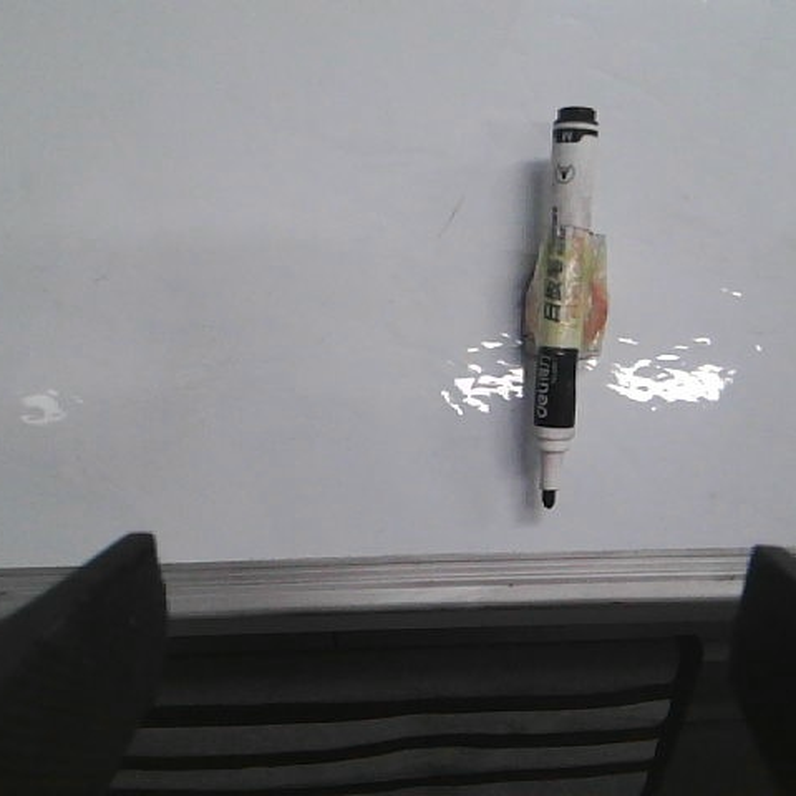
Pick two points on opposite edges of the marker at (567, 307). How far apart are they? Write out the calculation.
Physical span ≈ 12.1 cm
Edge pixels: (559, 470), (577, 107)
Span in pixels = √((577 - 559)² + (470 - 107)²) = 363 px
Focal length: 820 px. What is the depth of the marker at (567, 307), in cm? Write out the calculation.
Distance from the camera = focal length · physical span / span in pixels = 820 · 12.1 / 363 = 27.3 cm
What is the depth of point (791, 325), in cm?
30.6
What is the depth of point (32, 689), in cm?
7.9
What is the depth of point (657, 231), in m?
0.301
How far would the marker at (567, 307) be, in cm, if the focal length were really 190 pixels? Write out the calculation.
Distance from the camera = focal length · physical span / span in pixels = 190 · 12.1 / 363 = 6.3 cm
